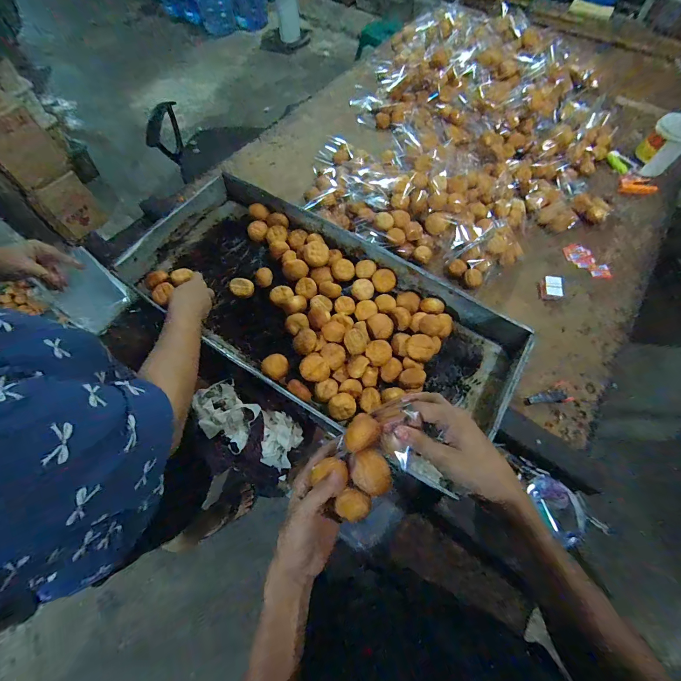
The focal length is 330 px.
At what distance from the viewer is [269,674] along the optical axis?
1.092ft

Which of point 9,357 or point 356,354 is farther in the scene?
point 356,354

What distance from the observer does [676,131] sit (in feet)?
2.971

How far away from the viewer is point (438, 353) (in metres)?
0.691

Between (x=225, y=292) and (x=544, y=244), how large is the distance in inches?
32.53

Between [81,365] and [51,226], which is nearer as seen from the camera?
[81,365]

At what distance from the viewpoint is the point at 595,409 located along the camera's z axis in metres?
0.715

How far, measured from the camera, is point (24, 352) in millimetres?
417

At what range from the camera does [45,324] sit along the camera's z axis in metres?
0.483

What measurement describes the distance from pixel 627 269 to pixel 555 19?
135.9cm

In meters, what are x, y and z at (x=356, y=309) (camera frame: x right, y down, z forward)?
(0.034, -0.067, 0.714)

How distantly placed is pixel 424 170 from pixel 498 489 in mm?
823

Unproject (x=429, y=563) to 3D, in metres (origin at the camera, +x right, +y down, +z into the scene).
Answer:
(0.154, 0.385, 0.574)

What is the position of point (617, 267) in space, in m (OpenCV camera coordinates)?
(0.738, -0.193, 0.884)

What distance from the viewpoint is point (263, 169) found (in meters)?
1.026

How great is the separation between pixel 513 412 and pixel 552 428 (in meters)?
0.111

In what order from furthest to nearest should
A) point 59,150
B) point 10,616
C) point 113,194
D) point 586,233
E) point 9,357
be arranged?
point 113,194, point 59,150, point 586,233, point 10,616, point 9,357

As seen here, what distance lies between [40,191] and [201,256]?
4.307 feet

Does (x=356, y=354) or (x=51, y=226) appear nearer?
(x=356, y=354)

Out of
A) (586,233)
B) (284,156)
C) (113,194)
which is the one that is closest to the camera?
(586,233)

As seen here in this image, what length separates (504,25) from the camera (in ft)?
4.046

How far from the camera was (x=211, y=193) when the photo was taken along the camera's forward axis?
842mm

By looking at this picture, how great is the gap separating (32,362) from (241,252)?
1.605 ft
